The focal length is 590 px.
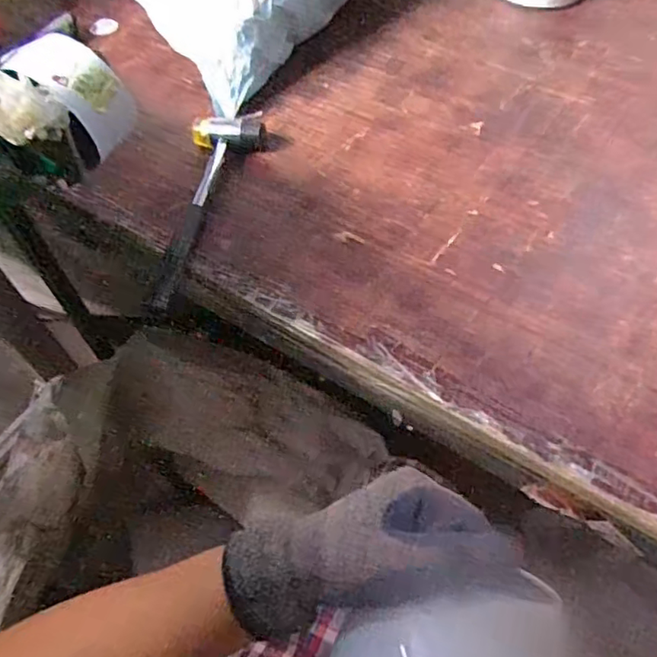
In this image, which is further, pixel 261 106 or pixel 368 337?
pixel 261 106

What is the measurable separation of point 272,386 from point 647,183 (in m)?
0.561

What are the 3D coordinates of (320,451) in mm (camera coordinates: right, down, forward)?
(-11, 181, 877)

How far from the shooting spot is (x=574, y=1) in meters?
0.833

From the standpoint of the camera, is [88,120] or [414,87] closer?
[88,120]

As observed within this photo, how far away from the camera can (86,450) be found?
92.8cm

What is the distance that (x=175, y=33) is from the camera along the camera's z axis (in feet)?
2.395

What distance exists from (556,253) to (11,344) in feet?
3.226

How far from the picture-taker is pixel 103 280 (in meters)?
1.115

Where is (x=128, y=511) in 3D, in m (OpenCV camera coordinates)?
(-0.306, 0.282, 0.925)

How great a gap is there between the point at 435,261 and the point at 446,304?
56 mm

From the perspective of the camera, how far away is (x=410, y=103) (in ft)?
2.407

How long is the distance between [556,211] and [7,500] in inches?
34.06

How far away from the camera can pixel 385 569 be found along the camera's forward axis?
29.6cm

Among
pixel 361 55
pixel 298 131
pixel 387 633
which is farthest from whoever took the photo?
pixel 361 55

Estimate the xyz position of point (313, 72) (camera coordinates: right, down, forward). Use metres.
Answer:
(-0.019, -0.343, 0.785)

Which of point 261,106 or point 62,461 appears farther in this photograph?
point 62,461

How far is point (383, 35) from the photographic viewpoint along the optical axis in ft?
2.696

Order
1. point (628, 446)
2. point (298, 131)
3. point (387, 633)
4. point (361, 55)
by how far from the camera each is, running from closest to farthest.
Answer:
point (387, 633) < point (628, 446) < point (298, 131) < point (361, 55)

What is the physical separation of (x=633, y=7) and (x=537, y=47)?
7.25 inches

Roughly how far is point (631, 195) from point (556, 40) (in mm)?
304

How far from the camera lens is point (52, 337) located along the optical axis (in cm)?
117.1

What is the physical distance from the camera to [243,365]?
0.891 meters
